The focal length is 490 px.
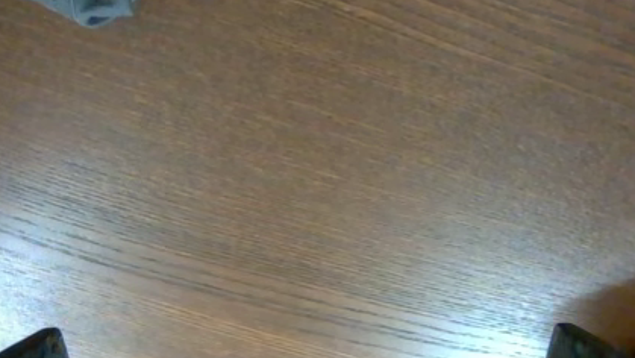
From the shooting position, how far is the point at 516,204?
0.25m

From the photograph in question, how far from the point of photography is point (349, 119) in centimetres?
24.0

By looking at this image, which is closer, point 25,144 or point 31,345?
point 31,345

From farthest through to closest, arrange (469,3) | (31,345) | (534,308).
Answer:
(534,308)
(469,3)
(31,345)

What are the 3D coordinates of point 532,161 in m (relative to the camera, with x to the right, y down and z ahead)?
(0.106, -0.009, 0.242)

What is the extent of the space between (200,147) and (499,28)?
15.3 centimetres

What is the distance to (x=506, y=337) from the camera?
0.28 metres

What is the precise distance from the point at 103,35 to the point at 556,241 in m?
0.25

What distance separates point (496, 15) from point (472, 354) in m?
0.18

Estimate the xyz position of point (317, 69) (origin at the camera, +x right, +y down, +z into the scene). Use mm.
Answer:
(0, -52, 233)

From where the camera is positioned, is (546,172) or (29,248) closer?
(546,172)

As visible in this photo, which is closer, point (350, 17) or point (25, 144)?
point (350, 17)

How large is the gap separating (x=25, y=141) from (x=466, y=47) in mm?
225

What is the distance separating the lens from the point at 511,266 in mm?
262

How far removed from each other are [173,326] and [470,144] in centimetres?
19.5

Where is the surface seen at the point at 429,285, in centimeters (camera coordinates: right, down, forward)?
(6.1, 5.8, 26.8)

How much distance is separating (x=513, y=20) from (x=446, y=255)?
12.0cm

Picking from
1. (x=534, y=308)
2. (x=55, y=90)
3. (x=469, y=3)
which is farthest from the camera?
(x=534, y=308)

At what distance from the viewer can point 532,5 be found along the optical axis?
218 mm

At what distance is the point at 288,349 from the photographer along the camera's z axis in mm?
287

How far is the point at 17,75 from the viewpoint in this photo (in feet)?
0.79

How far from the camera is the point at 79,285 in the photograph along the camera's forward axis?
28.1cm

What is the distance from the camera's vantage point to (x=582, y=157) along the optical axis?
0.787 feet
